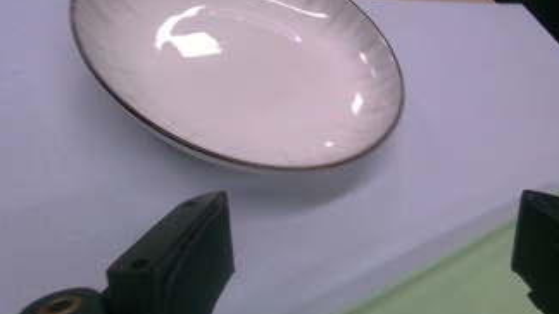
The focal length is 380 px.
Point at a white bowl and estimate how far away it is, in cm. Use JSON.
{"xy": [249, 64], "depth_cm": 23.5}
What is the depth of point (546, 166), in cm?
31.7
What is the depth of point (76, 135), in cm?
17.3
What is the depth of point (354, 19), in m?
0.264
